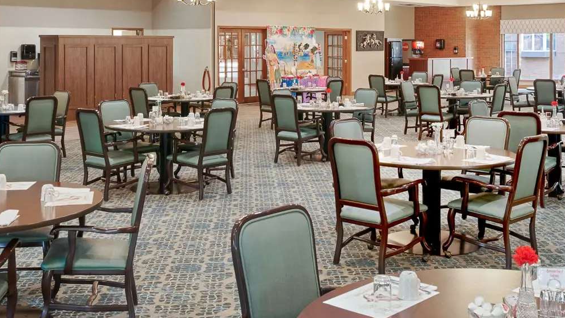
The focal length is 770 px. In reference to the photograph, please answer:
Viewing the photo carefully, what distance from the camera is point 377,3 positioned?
1712 centimetres

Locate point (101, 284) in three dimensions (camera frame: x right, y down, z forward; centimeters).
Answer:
(-105, 73, 450)

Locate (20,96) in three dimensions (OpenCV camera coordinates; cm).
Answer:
(-537, -129, 1605)

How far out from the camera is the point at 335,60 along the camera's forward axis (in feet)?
73.6

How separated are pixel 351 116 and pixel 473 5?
7.50 metres

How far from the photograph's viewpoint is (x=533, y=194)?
540 cm

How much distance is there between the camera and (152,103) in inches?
521

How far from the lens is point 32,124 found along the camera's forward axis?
961 cm

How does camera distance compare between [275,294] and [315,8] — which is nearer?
[275,294]

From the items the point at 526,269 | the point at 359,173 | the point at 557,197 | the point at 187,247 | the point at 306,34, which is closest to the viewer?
the point at 526,269

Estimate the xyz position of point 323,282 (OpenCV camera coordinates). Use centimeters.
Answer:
(28, 83, 514)

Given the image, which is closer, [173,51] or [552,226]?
[552,226]

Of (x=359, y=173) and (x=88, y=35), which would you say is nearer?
(x=359, y=173)

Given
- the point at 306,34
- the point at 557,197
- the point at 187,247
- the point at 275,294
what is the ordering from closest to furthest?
the point at 275,294 → the point at 187,247 → the point at 557,197 → the point at 306,34

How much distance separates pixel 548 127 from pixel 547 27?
16.7 m

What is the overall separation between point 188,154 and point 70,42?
8.66 m

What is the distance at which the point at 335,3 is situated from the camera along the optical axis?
72.6 ft

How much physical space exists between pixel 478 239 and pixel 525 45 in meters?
19.7

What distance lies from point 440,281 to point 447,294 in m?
0.15

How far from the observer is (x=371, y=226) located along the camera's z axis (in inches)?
204

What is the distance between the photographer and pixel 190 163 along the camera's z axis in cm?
799

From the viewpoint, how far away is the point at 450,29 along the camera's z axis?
24778mm

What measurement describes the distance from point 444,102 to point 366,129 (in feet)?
14.4
